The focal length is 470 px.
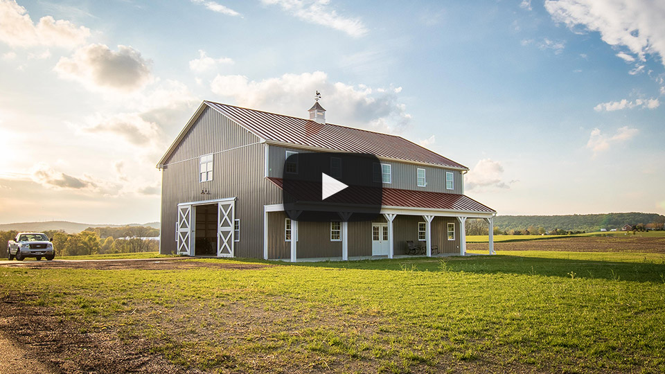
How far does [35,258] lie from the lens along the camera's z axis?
79.9 ft

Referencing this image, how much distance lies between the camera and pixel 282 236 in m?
22.8

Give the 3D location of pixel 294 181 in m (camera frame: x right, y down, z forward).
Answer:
(-1.89, -0.26, 23.56)

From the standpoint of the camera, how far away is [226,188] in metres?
25.5

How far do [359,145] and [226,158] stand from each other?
8128 millimetres

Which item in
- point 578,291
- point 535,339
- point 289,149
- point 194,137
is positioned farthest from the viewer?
point 194,137

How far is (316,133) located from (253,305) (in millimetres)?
19789

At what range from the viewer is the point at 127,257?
1017 inches

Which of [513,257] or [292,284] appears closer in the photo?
[292,284]

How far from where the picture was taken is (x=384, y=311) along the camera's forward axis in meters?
8.38

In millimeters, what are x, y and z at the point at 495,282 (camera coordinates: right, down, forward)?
(4302, 2512, 12391)

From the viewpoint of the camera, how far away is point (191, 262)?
2055cm

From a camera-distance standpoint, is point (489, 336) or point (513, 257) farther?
point (513, 257)

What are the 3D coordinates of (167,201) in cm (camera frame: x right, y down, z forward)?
(-1080, 97, 3070)

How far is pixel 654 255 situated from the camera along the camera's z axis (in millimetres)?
25875

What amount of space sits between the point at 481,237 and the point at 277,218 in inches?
1884

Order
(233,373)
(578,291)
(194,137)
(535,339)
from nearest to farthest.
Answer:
1. (233,373)
2. (535,339)
3. (578,291)
4. (194,137)

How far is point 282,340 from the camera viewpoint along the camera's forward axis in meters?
6.59

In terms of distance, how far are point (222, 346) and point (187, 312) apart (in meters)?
2.37

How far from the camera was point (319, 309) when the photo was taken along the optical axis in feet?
28.1

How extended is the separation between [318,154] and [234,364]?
19.8m

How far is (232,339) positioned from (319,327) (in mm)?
1358

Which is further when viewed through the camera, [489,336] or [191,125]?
[191,125]
